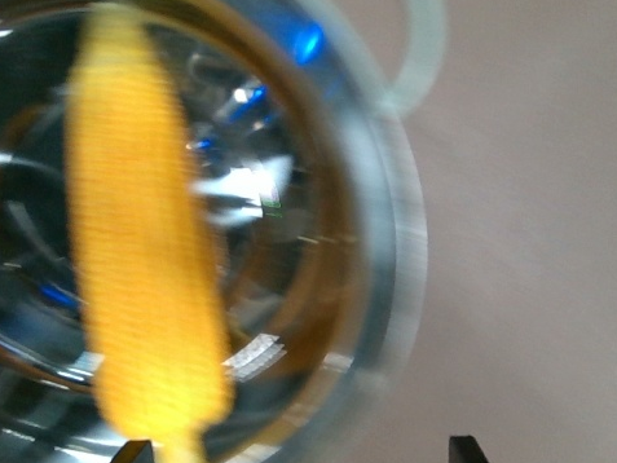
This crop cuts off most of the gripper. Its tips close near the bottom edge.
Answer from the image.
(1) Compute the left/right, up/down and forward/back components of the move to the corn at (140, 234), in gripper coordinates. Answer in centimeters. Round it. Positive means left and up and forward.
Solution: +8, +6, +7
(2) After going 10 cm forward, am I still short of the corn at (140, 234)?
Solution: no
